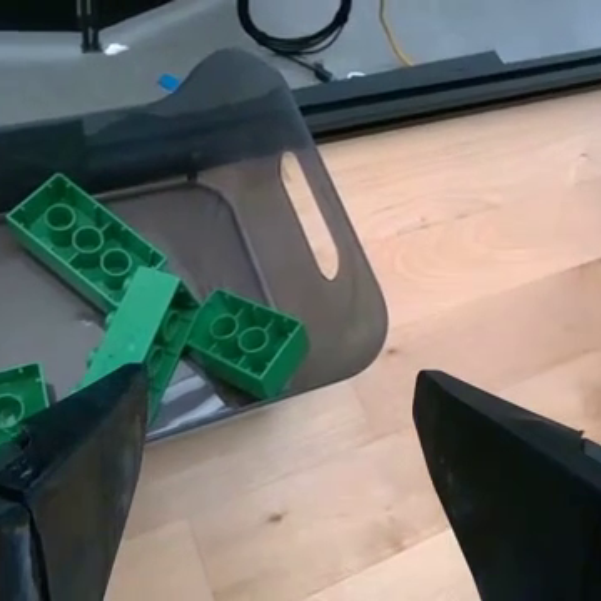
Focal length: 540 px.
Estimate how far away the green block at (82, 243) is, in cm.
23.6
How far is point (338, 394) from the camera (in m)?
0.257
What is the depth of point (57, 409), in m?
0.086
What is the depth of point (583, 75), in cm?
35.5
